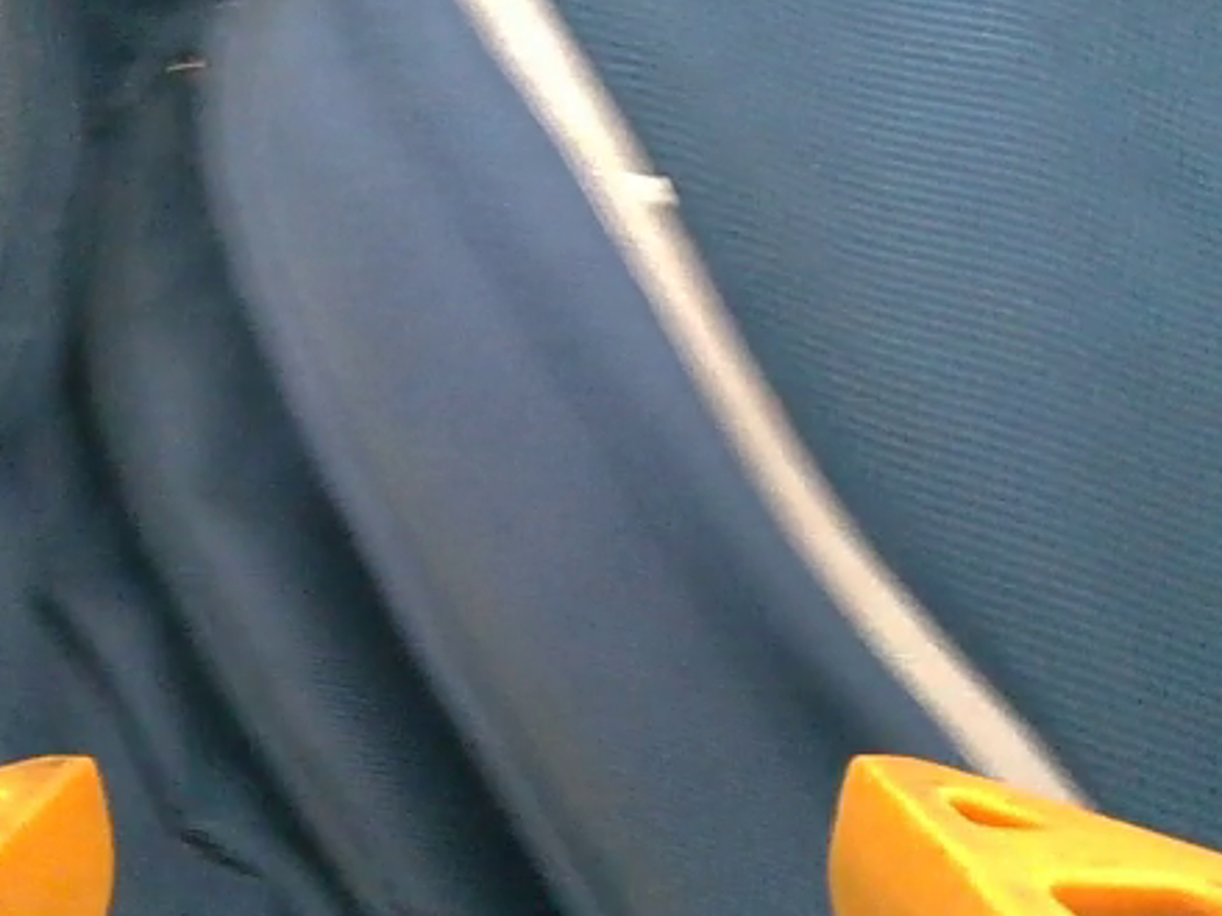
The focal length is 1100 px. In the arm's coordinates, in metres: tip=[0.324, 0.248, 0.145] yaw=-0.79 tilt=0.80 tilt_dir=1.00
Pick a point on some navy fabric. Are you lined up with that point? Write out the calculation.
Navy fabric: pixel (917, 171)
Going straight down, the gripper lands at: (574, 792)
Offset right in the image ~ 0.053 m
Offset up in the image ~ 0.084 m
Image right, in the arm's axes = (cos(yaw), sin(yaw)) = (cos(-0.79), sin(-0.79)) = (0.704, -0.710)
Image up, in the arm's axes = (-sin(yaw), cos(yaw)) = (0.710, 0.704)
Move = offset right * image right + offset up * image up = 0.053 * (0.704, -0.710) + 0.084 * (0.710, 0.704) = (0.097, 0.022) m
New position = tip + move = (0.324, 0.248) + (0.097, 0.022) = (0.421, 0.270) m
Length of the move = sqrt(0.097**2 + 0.022**2) = 0.099 m
Lined up (within 0.02 m)? 0.099 >= 0.02, so no
